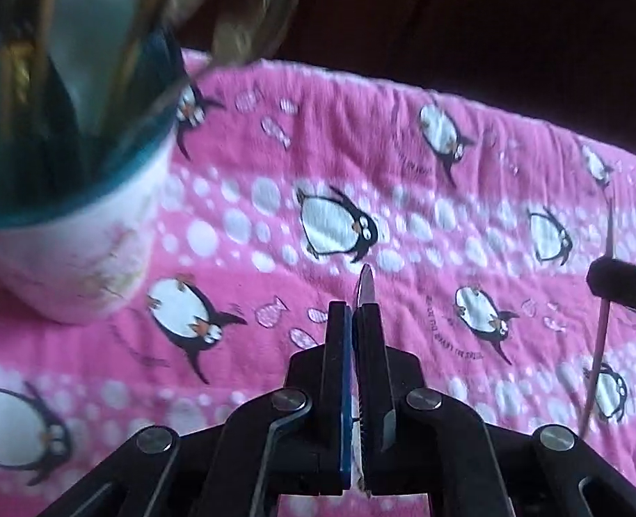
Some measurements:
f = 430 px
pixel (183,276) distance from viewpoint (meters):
0.24
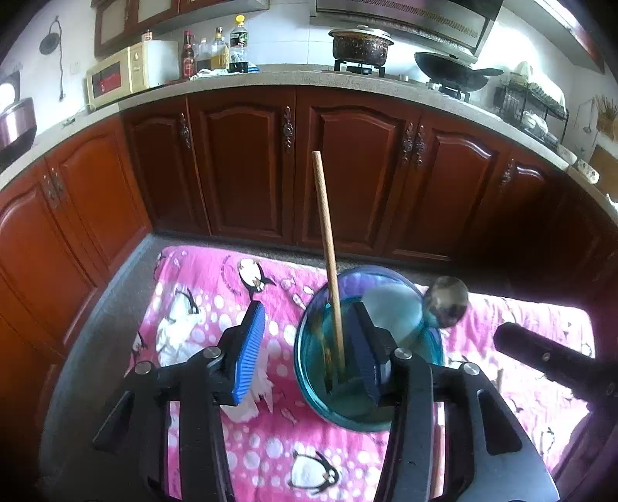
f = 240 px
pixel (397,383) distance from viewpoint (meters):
0.07
